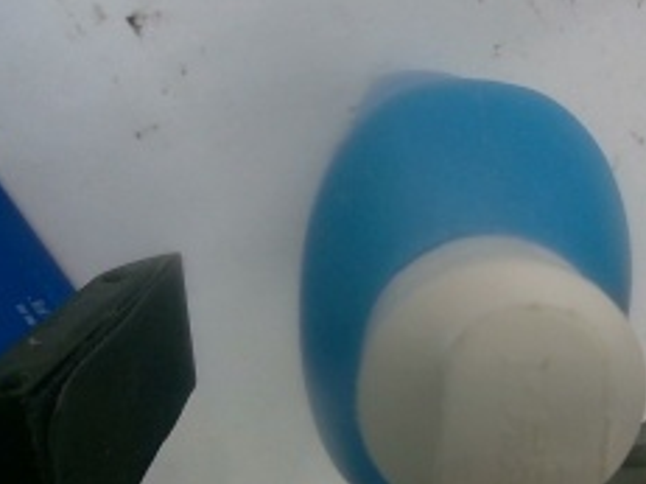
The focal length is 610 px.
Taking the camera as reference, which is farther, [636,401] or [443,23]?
[443,23]

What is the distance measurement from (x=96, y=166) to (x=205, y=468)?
0.144m

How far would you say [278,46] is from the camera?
0.239 m

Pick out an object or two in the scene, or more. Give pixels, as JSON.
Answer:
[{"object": "blue bottle", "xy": [468, 253]}]

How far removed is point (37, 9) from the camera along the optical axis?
0.244 metres

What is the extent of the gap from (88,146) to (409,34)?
13.6 centimetres

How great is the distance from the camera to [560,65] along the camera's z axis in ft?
0.757

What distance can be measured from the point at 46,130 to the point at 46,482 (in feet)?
0.715

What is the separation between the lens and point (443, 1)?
0.229 meters

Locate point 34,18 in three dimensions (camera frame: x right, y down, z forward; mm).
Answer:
(-109, -86, 245)

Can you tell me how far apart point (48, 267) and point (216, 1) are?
12.7 cm

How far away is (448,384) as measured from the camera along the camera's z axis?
6.1cm

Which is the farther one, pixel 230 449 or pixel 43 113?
pixel 230 449

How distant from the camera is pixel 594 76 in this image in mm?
231

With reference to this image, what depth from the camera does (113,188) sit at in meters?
0.259

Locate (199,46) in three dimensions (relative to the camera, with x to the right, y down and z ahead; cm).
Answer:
(-4.7, -7.6, 24.2)

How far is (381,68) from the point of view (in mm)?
237

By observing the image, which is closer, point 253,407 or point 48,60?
point 48,60
